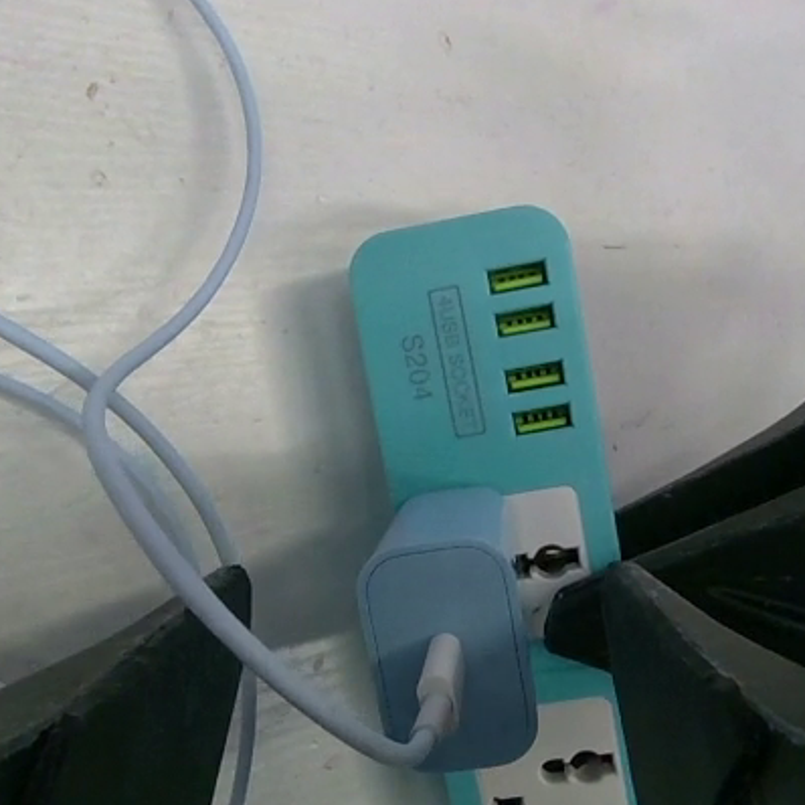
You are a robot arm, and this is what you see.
When the teal power strip and the plug @ x=439, y=583 are compared by distance to the camera, the closer is the plug.
The vector from the teal power strip @ x=474, y=350 to the plug @ x=439, y=583 has a length of 5.2 centimetres.
The breadth of the plug @ x=439, y=583 is about 2.8 centimetres.
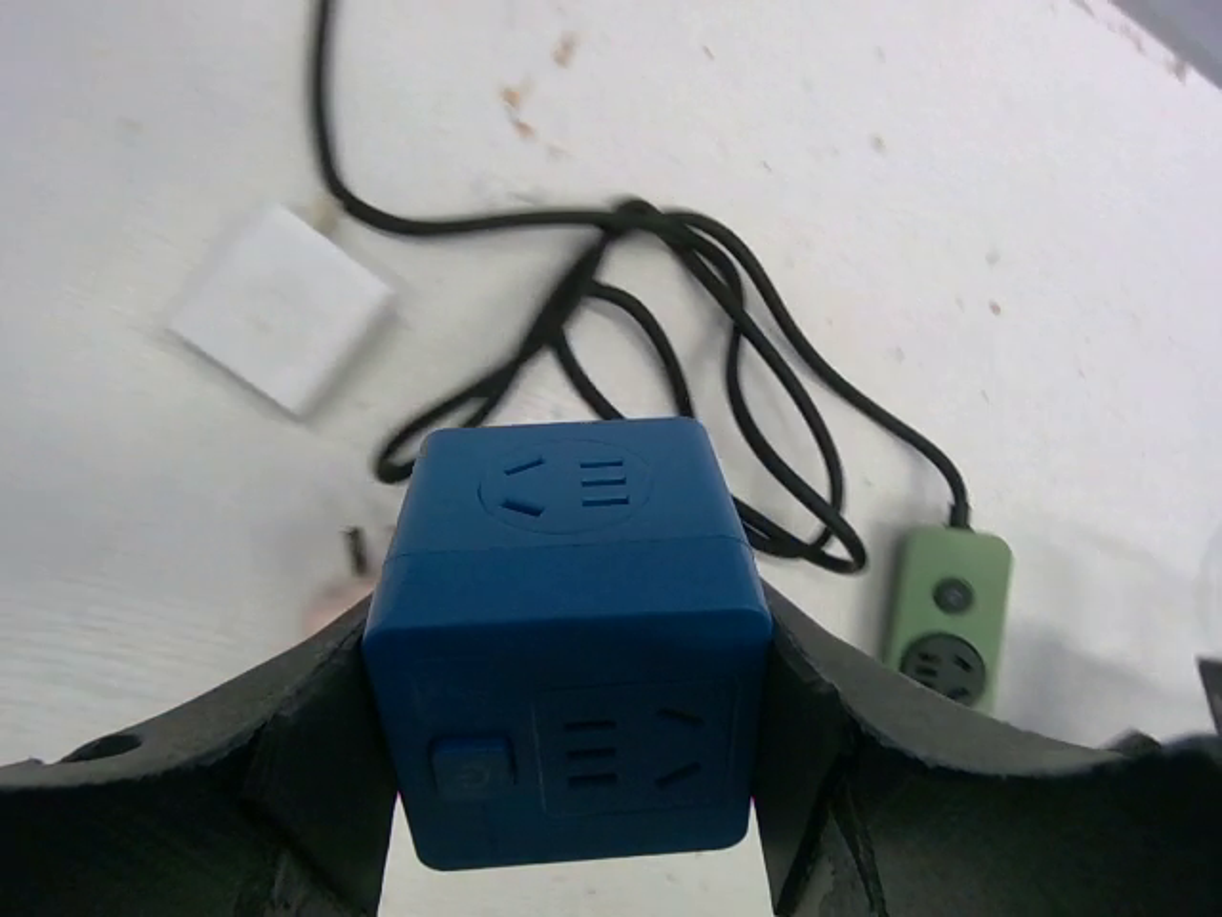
When the white charger and the green power strip are compared by distance to the camera, the closer is the white charger.
The vector from the green power strip @ x=951, y=583 to the white charger @ x=281, y=310 has a length of 29.9 centimetres.
The breadth of the blue cube is about 5.7 centimetres.
